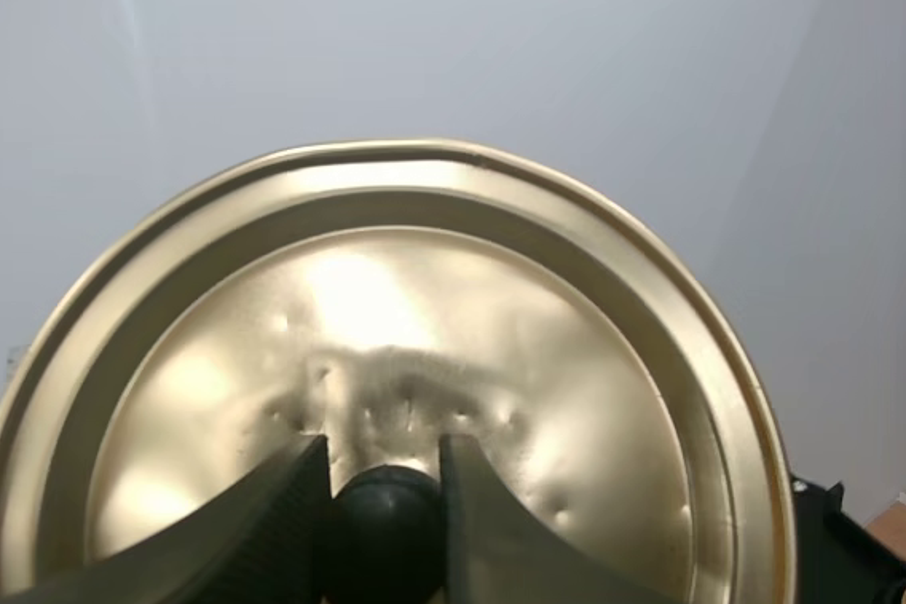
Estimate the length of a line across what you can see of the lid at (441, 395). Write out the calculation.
True size ≈ 16.3 cm
Endpoints: (28, 352), (775, 431)
Apparent size = √((775 - 28)² + (431 - 352)²) = 751 px
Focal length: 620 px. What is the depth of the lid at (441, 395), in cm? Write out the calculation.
Depth = focal length · true size / apparent size = 620 · 16.3 / 751 = 13.5 cm
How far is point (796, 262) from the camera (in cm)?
56.5
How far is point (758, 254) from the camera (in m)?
0.551
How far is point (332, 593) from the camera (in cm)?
11.3
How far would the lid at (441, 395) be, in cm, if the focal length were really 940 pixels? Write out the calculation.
Depth = focal length · true size / apparent size = 940 · 16.3 / 751 = 20.4 cm
